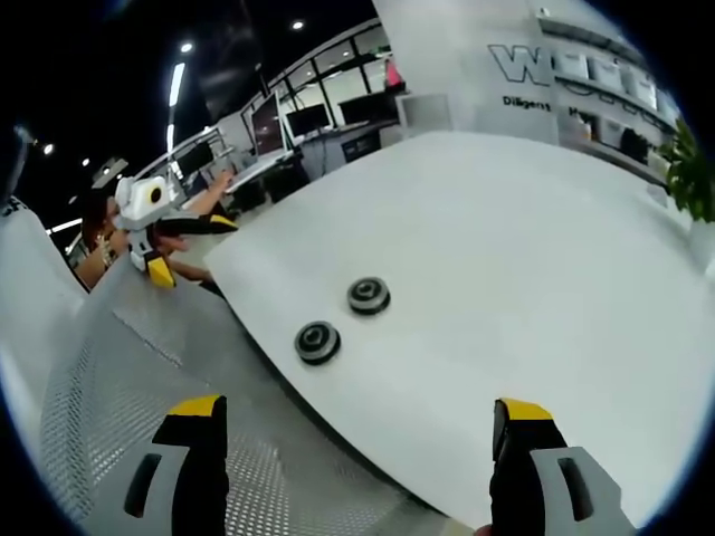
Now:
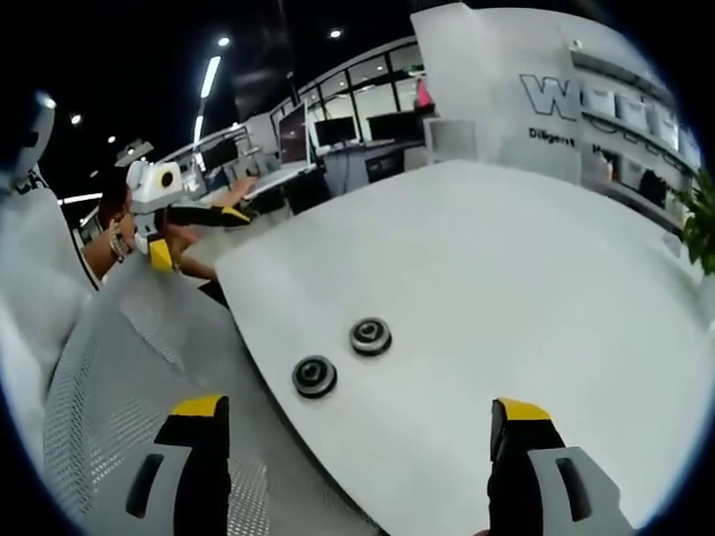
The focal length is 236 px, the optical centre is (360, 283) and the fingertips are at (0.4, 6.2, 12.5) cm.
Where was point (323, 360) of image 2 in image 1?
[324, 324]
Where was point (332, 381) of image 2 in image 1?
[335, 344]
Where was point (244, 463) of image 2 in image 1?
[251, 449]
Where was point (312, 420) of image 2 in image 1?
[319, 387]
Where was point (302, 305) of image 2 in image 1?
[296, 279]
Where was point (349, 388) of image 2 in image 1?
[352, 350]
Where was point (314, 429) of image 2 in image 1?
[322, 397]
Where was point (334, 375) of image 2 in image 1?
[337, 338]
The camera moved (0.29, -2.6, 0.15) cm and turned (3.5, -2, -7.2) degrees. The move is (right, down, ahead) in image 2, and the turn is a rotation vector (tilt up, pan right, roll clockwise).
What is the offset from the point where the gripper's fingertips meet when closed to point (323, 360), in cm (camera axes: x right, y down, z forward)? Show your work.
Match in image 1: (324, 324)
Lens distortion: too large to triangulate
Depth by eye ≈ 22.1 cm
Right of the camera ≈ -3.6 cm
Down from the camera ≈ 7.5 cm
Offset = (right, down, depth) − fingertips = (-3.6, 7.5, 22.1) − (0.4, 6.2, 12.5) = (-4.0, 1.3, 9.6) cm
If I closed now, would that point be between the fingertips? no
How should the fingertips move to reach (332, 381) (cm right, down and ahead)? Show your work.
Match in image 1: (335, 344)
Lens distortion: too large to triangulate
Depth by eye ≈ 20.4 cm
Right of the camera ≈ -2.6 cm
Down from the camera ≈ 9.0 cm
Offset = (right, down, depth) − fingertips = (-2.6, 9.0, 20.4) − (0.4, 6.2, 12.5) = (-3.0, 2.8, 7.9) cm
If I closed now, would that point be between the fingertips? no
